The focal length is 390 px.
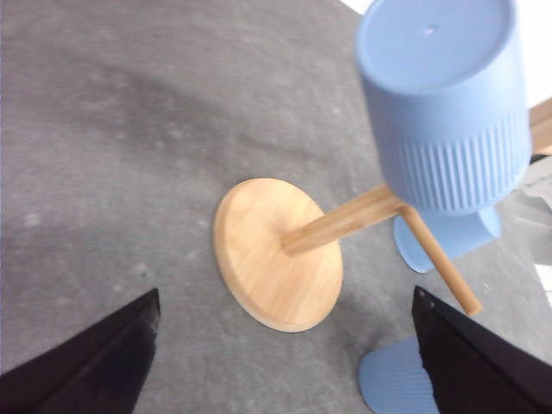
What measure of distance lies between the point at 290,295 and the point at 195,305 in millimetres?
91

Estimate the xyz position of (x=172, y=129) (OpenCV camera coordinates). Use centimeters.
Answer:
(-10.7, -7.2, 36.7)

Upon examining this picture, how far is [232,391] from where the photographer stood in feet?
0.987

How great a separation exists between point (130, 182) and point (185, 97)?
4.73 inches

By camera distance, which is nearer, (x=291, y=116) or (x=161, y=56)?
(x=161, y=56)

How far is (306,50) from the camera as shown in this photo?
0.590 metres

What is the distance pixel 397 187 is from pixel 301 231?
15.8 cm

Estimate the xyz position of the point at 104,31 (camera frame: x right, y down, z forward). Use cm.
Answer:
(-16.8, -16.1, 36.2)

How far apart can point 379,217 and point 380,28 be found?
16.7 cm

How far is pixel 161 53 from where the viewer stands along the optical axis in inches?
15.64

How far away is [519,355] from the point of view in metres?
0.086

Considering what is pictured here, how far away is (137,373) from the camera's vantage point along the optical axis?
0.352 ft

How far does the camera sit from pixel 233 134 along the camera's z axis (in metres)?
0.417

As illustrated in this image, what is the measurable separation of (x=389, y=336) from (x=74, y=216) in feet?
1.130

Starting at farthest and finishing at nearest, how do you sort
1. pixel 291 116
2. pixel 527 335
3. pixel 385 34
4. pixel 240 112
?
pixel 527 335
pixel 291 116
pixel 240 112
pixel 385 34

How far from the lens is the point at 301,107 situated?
521mm

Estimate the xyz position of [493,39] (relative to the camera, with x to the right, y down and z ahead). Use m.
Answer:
(0.077, -0.062, 0.147)

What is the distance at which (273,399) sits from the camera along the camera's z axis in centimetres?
32.0

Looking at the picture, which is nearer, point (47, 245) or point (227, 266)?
point (47, 245)

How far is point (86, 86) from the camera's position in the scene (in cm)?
32.7

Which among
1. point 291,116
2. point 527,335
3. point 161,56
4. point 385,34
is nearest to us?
point 385,34

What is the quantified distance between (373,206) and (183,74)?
0.797ft

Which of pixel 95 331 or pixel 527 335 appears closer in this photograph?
pixel 95 331
